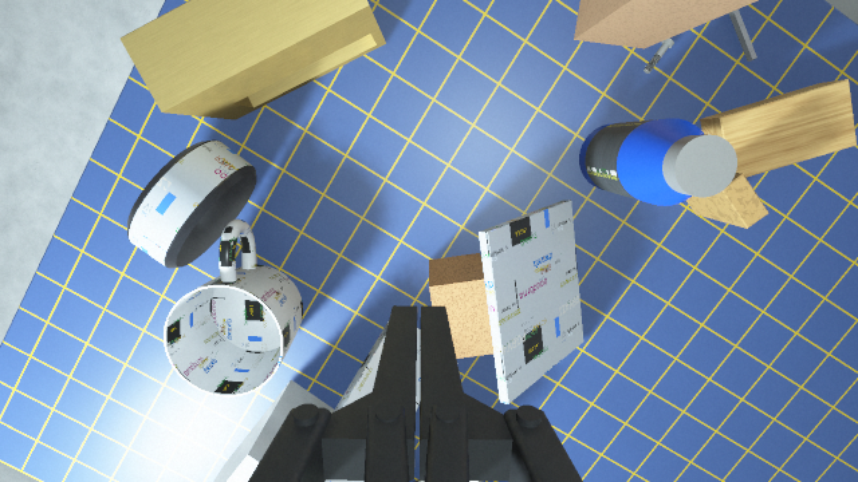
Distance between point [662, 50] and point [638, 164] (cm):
12 cm
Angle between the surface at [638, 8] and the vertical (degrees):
0 degrees
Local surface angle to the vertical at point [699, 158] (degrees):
90 degrees
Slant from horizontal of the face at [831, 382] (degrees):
0 degrees
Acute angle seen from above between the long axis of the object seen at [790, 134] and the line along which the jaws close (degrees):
18 degrees
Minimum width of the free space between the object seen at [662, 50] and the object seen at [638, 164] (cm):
4 cm
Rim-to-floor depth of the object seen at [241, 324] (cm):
6 cm
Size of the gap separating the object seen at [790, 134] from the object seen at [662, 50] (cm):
5 cm
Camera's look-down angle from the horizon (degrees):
78 degrees
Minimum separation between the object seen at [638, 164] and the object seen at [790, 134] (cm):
4 cm
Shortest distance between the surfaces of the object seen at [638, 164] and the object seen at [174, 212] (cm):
23 cm
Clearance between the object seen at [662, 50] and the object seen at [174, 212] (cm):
28 cm
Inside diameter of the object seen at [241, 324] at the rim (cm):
7 cm
